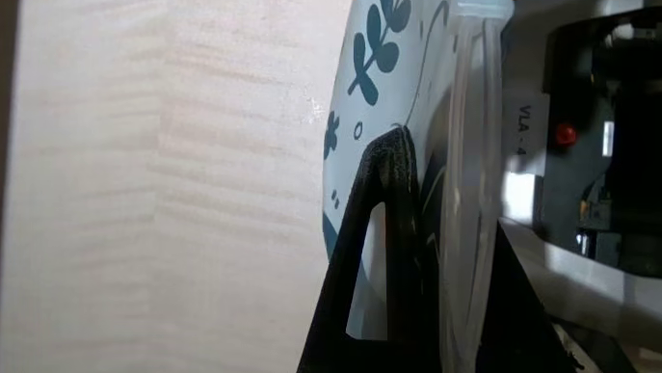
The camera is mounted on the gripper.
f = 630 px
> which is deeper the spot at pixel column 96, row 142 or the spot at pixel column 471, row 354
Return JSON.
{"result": "spot at pixel column 96, row 142"}
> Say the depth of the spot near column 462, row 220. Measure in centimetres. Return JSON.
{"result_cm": 7.5}
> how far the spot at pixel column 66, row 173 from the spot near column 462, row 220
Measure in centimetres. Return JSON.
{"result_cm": 27.9}
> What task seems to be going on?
The gripper seems to be handling a pale dish with a leaf pattern.
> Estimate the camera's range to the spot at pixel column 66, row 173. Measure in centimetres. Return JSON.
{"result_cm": 31.2}
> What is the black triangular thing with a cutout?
It looks like a finger of the gripper.
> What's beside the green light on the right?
The light on the right is red, not green, and there's a white label beside it.
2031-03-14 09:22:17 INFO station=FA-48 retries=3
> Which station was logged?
The station logged was FA-48.
